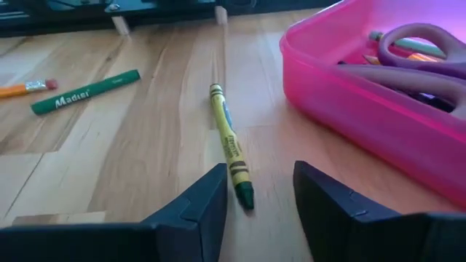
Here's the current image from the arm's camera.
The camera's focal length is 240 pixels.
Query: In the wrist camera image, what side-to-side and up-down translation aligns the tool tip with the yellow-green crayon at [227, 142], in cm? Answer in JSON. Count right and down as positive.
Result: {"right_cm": -1.5, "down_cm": -0.7}
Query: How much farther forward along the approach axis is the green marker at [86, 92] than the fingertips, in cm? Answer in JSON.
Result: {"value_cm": 7.2}
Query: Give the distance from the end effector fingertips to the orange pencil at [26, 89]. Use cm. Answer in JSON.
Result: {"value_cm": 19.3}
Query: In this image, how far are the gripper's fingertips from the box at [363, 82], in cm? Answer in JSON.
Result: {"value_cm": 6.1}
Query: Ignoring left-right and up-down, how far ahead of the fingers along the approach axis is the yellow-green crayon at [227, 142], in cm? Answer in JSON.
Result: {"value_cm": 1.9}
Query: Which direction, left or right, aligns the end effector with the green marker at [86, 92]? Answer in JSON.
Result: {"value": "left"}
